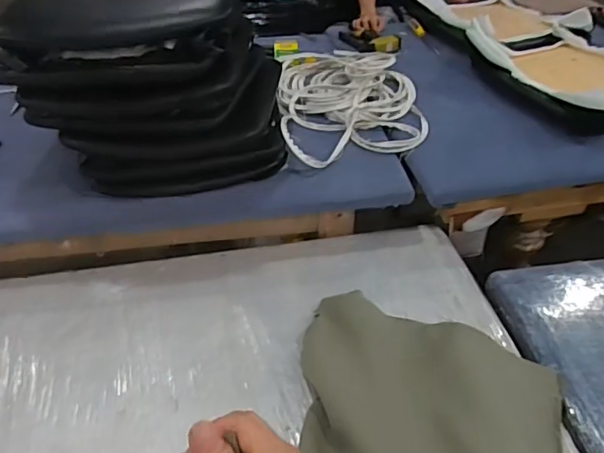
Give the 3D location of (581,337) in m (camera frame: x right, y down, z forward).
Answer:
(0.507, 0.201, 0.979)

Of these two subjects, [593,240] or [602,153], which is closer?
[602,153]

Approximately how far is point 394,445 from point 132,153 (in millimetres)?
709

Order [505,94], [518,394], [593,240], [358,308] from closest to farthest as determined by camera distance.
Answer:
[518,394], [358,308], [505,94], [593,240]

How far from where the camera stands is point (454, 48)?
1.58m

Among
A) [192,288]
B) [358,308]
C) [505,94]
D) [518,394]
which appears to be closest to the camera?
[518,394]

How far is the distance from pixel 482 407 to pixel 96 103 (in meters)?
0.84

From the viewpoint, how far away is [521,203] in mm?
1190

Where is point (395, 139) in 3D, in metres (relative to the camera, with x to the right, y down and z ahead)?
(0.225, -0.208, 1.273)

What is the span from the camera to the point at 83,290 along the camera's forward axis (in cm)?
109.6

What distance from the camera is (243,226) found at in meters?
1.23

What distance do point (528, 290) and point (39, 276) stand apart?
39.38 inches

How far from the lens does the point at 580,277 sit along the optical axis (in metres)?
1.07

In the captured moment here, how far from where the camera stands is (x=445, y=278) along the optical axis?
3.528 ft

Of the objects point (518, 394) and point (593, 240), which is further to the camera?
point (593, 240)

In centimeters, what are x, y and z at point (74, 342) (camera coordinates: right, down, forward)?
(-42.8, 21.9, 100.4)

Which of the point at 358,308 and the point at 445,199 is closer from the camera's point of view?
the point at 358,308

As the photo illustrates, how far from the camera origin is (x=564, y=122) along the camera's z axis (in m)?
1.20

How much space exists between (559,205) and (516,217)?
97 millimetres

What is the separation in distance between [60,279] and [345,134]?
709 millimetres

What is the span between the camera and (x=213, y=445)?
14.67 inches

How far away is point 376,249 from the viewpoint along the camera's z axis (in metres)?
1.12

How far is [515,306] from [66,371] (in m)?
0.85
